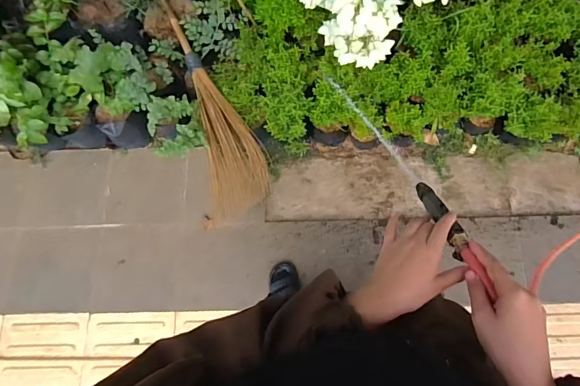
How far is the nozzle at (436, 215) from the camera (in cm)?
54.7
